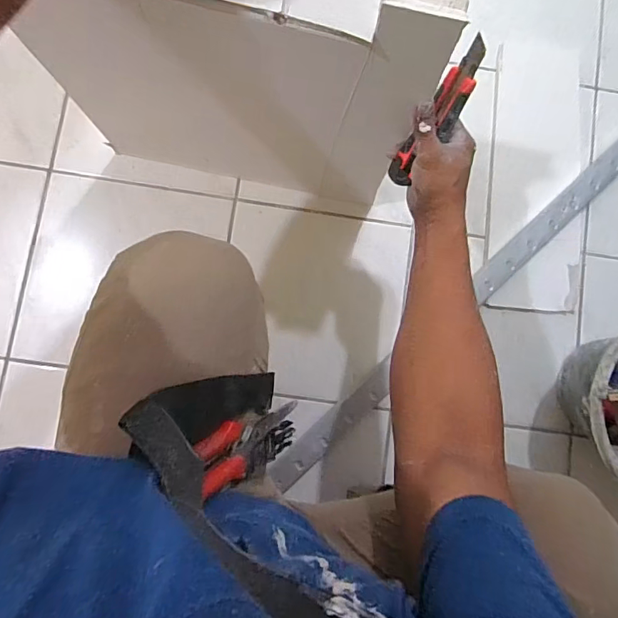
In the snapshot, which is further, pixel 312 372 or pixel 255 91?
pixel 312 372

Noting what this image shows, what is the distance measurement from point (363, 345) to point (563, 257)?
362 millimetres

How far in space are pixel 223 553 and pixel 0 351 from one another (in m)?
0.613

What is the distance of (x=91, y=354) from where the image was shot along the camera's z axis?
1.378 feet

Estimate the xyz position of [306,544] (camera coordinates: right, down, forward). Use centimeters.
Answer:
(-0.1, 17.7, 39.3)

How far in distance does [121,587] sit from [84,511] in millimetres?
64

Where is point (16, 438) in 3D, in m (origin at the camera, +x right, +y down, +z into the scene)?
(-0.440, 0.186, 0.761)

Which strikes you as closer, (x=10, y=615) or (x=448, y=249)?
(x=10, y=615)

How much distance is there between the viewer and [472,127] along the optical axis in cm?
77.0

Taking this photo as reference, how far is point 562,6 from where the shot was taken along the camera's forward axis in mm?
738

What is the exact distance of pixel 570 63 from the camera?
2.431 ft

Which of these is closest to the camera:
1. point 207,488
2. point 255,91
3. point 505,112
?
point 207,488

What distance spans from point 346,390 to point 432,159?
0.424 meters

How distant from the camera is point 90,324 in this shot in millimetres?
423

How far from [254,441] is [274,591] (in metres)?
0.194

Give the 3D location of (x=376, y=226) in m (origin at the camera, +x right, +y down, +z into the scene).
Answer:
(0.114, -0.142, 0.765)

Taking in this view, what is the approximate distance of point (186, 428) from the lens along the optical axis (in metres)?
0.397

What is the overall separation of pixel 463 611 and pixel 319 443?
18.28 inches

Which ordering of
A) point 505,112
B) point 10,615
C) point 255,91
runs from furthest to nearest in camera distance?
point 505,112, point 255,91, point 10,615

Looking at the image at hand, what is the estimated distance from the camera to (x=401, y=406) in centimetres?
44.3

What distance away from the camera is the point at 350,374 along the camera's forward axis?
29.96 inches

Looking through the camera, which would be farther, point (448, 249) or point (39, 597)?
point (448, 249)

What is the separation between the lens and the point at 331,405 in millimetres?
756
